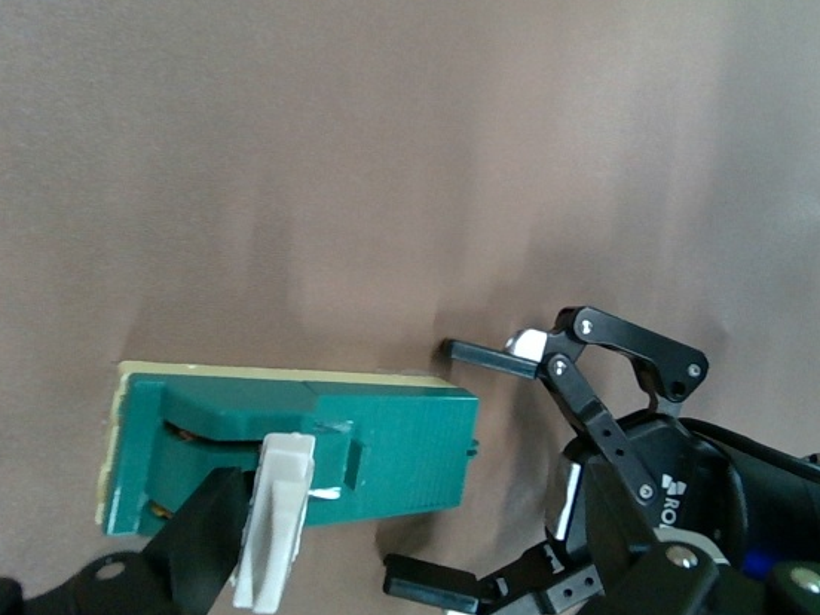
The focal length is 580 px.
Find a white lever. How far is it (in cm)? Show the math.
Pixel: (284, 471)
Edge pixels: (248, 517), (302, 528)
Span in the image = sqrt((302 - 248)**2 + (528 - 517)**2) = 55 px
Actual span ~ 1.2 cm
Depth = focal length * actual span / span in the image = 580 * 1.2 / 55 = 12.7 cm
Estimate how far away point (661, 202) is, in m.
0.32
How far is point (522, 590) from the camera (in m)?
0.21
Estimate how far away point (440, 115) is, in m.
0.23
